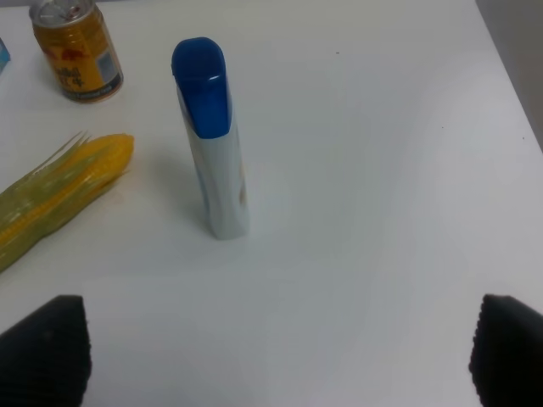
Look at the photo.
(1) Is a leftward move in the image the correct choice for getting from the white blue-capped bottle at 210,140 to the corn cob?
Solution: yes
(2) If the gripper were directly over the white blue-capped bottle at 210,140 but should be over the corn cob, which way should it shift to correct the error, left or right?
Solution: left
